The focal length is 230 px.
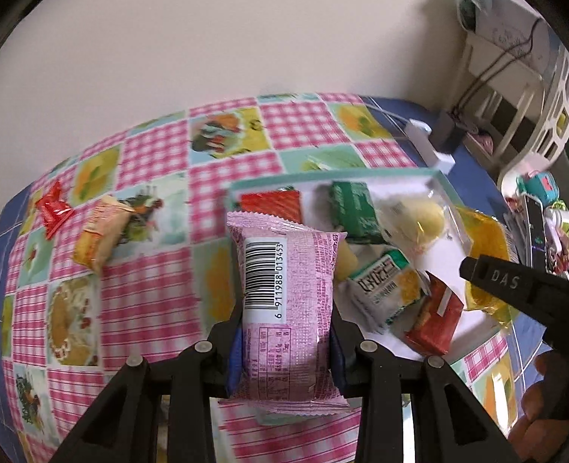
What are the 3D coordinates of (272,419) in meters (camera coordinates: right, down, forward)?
(-0.009, 0.139, 0.130)

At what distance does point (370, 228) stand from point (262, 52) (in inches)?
14.17

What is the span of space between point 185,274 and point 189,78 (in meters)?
0.344

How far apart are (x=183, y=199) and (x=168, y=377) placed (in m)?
0.242

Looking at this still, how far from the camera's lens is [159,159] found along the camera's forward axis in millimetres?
305

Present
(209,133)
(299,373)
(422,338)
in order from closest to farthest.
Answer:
(299,373) → (422,338) → (209,133)

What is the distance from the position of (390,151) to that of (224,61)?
1.069 feet

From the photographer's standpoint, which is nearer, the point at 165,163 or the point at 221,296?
the point at 221,296

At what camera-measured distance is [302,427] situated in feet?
0.468

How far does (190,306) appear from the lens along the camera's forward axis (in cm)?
19.9

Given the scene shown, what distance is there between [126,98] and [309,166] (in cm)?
36.5

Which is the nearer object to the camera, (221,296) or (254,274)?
(254,274)

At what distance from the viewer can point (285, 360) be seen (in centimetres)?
8.0

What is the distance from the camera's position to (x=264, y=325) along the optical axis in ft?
0.286

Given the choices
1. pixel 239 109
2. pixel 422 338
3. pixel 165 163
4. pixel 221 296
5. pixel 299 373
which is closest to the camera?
pixel 299 373

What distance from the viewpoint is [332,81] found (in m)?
0.406

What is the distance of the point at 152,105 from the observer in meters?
0.337

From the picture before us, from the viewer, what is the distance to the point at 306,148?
0.323 metres

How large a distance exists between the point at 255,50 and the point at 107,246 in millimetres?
389

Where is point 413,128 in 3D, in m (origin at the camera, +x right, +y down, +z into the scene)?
(0.237, -0.194, 0.349)

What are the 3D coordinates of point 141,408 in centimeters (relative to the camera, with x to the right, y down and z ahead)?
(-4.2, 5.0, 4.2)

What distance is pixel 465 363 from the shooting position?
16.3cm

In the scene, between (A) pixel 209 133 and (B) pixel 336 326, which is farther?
(A) pixel 209 133
